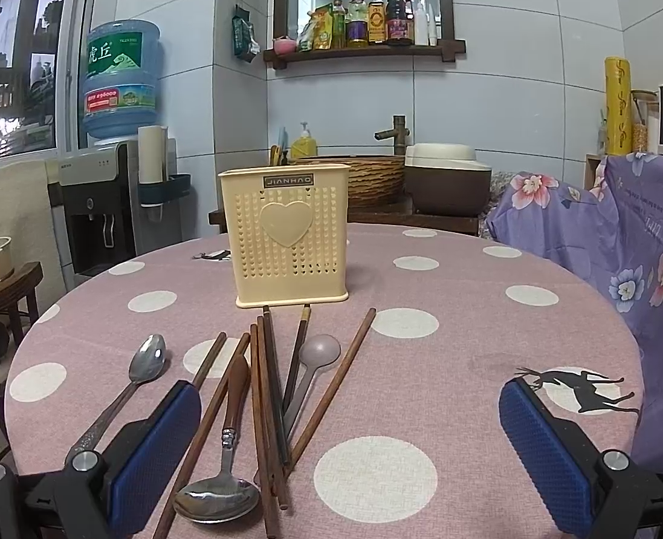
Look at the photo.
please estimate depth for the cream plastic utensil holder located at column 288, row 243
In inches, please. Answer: 16.1 inches
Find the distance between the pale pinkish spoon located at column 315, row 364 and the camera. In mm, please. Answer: 303 millimetres
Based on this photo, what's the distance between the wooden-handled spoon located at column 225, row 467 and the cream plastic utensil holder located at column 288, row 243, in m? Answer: 0.259 metres
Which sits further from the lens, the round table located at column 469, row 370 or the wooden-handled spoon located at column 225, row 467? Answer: The round table
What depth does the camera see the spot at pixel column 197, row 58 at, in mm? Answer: 1029 millimetres
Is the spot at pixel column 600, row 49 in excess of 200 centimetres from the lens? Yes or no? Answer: No
